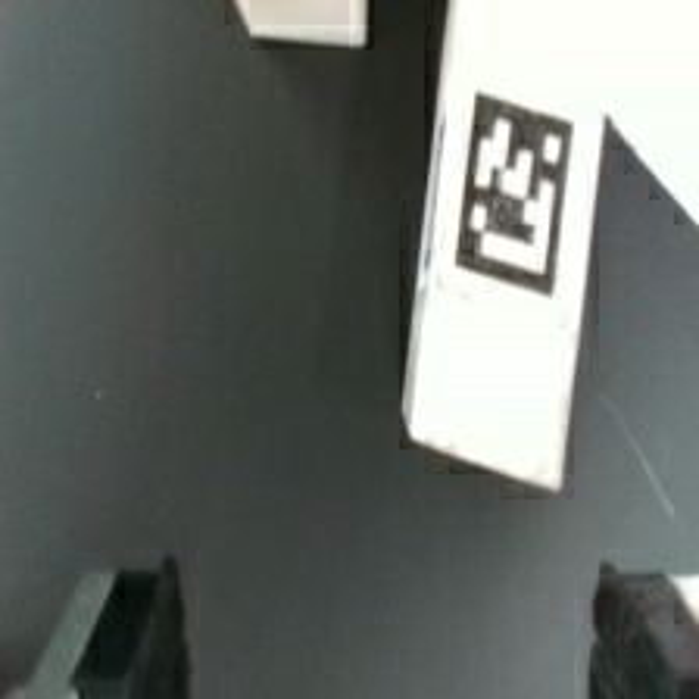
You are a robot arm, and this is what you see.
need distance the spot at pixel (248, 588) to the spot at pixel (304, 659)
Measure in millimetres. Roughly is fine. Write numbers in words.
Eighteen millimetres.
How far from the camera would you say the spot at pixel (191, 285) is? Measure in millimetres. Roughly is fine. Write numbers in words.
One hundred thirty-two millimetres.
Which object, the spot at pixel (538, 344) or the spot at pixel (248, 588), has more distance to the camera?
The spot at pixel (248, 588).
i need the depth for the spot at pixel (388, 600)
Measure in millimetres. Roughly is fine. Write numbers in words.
One hundred thirty millimetres.
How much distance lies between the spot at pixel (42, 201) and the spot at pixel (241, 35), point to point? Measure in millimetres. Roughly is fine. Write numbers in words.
Sixty millimetres.
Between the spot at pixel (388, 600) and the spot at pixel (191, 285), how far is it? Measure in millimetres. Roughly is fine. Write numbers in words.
Seventy millimetres.
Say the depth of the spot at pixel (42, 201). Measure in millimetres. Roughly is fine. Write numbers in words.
One hundred thirty-three millimetres.
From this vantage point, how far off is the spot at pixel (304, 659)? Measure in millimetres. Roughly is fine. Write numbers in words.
One hundred thirty-one millimetres.
